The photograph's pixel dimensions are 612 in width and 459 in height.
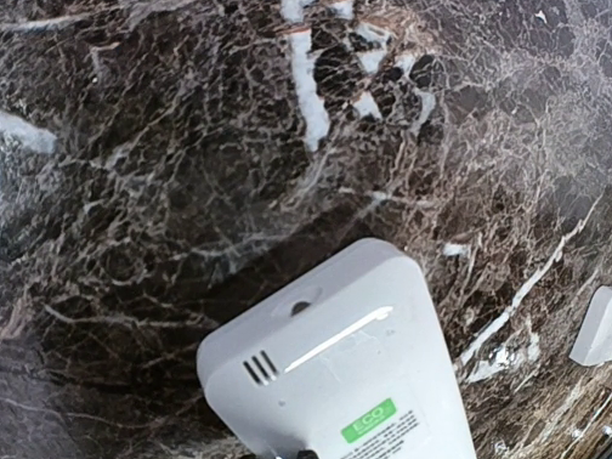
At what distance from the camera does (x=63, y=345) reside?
0.077m

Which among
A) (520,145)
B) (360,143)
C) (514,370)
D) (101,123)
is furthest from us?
(514,370)

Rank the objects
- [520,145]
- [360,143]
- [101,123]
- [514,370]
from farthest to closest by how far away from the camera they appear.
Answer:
[514,370] > [520,145] > [360,143] > [101,123]

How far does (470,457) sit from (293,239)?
98 millimetres

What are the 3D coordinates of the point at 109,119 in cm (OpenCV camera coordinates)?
(-3.7, -2.1, 7.1)

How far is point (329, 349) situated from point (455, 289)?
0.172ft

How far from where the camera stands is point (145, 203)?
7.8cm

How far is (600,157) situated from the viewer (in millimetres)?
137

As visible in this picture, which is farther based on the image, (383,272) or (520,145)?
(520,145)

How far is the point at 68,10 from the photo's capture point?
62mm

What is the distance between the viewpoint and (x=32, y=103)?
0.211ft

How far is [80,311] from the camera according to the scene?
0.077 meters

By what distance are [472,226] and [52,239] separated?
10.7 cm

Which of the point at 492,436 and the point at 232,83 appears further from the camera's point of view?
the point at 492,436

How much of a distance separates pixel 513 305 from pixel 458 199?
0.168ft

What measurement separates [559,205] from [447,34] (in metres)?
0.076

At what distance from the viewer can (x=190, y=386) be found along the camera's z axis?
0.092 m

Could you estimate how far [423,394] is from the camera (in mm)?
99

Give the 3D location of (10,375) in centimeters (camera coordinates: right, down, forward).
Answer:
(-6.7, 3.3, 7.3)

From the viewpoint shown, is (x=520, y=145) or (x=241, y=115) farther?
(x=520, y=145)

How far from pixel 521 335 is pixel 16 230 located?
0.161 meters

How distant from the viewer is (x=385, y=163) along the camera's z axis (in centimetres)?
9.7

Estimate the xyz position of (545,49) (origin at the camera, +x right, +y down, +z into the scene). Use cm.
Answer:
(7.8, -5.8, 11.1)
